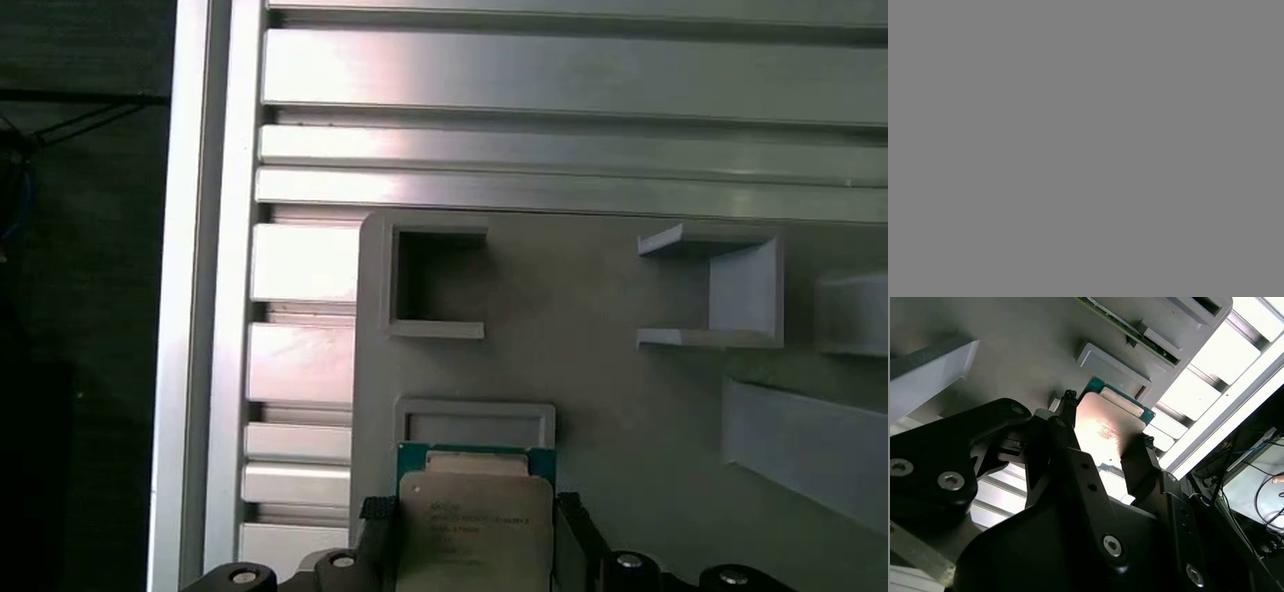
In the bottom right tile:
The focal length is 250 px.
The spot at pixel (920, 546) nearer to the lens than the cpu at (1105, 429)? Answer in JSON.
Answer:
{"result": true}
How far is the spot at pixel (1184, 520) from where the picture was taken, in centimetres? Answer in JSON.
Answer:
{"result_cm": 8.7}
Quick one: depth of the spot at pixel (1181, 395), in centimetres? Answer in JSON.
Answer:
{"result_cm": 20.5}
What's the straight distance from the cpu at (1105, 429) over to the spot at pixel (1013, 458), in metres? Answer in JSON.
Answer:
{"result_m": 0.061}
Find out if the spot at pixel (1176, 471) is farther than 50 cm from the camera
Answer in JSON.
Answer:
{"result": false}
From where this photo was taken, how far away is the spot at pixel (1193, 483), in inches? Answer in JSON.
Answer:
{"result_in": 44.7}
